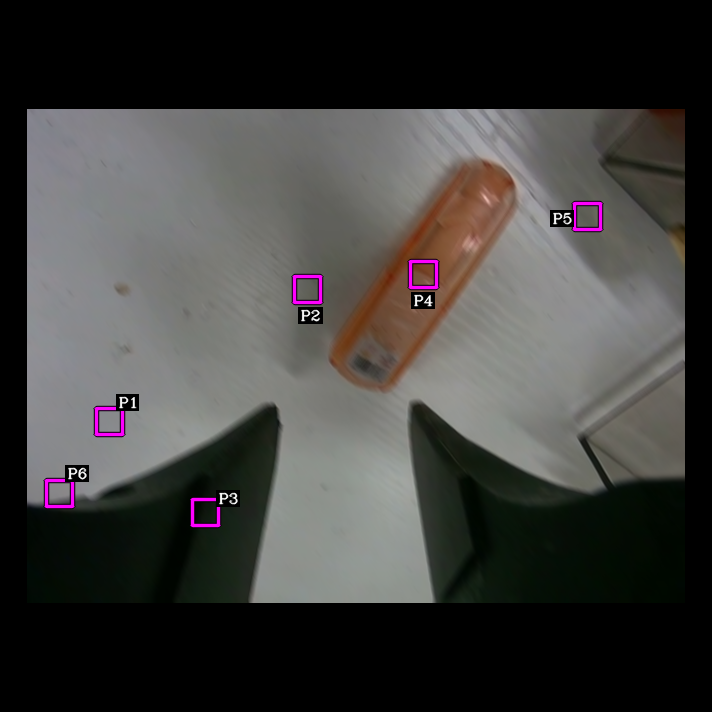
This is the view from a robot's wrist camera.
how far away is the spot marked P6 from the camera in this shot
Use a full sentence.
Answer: The distance between the camera and the spot marked P6 comes out to 0.216m.
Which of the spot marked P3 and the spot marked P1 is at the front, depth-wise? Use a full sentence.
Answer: Checking the spot marked P3 against the spot marked P1, the one with less depth is the spot marked P3.
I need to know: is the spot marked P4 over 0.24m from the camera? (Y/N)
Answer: N
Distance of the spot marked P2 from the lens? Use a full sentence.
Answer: In camera coordinates, the spot marked P2 has a depth of 0.148m.
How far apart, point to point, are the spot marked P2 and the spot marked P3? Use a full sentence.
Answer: A straight line from the spot marked P2 to the spot marked P3 would be 0.090m long.
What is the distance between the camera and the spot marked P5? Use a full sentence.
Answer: The distance between the camera and the spot marked P5 comes out to 0.130m.
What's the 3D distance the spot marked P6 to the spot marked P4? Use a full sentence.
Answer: As the crow flies, the spot marked P6 to the spot marked P4 is 0.223m.
